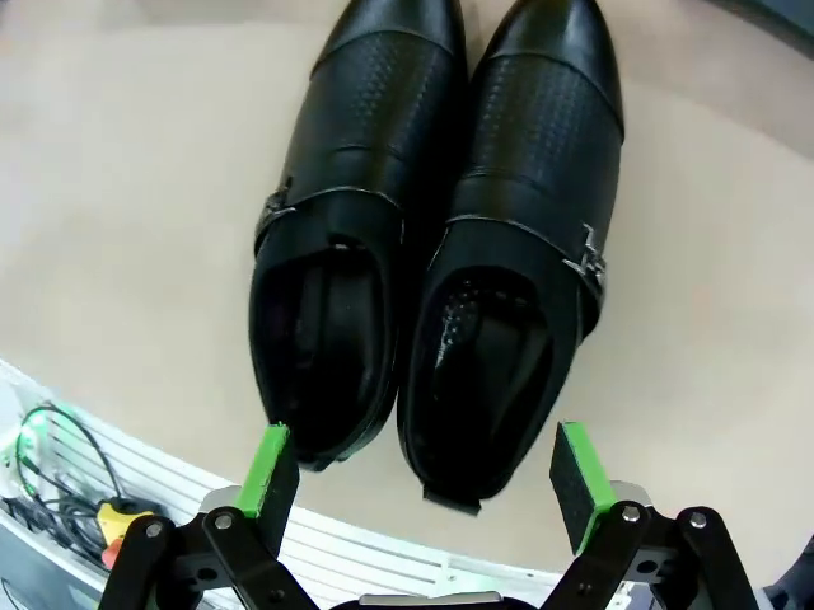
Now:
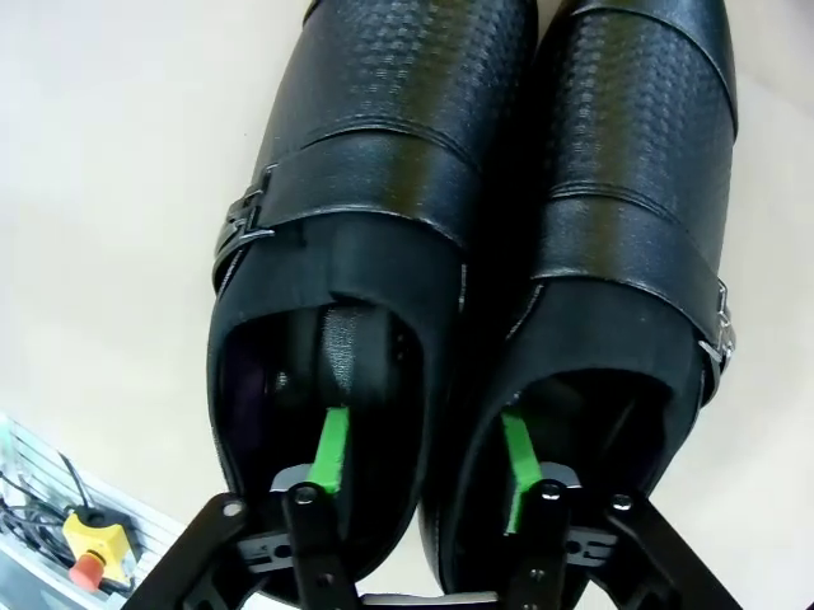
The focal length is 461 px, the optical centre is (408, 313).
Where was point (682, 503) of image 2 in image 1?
[626, 441]
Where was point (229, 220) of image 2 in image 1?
[266, 207]
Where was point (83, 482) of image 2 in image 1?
[118, 475]
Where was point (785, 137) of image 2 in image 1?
[677, 131]
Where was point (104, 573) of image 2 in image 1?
hidden
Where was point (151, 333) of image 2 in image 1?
[196, 312]
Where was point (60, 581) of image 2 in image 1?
[89, 574]
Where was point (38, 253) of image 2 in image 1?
[101, 255]
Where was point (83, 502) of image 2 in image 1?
[116, 494]
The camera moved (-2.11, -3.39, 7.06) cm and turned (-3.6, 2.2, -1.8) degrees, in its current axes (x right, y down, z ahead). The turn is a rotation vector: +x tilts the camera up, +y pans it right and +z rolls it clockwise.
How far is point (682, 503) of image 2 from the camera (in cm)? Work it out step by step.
Same point in image 1: (626, 441)
Lens distortion: too large to triangulate
Depth by eye ≈ 20.3 cm
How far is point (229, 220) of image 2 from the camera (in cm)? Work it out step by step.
Same point in image 1: (266, 207)
Lens distortion: too large to triangulate
Depth by eye ≈ 10.8 cm
